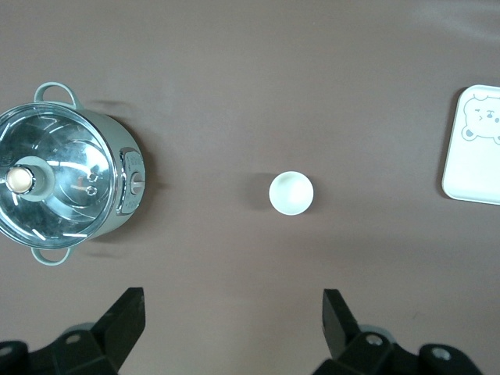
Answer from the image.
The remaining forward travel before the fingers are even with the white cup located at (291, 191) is 0.42 metres.
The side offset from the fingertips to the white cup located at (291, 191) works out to 0.08 metres right.
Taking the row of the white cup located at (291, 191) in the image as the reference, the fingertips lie below it.
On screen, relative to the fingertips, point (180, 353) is lower.
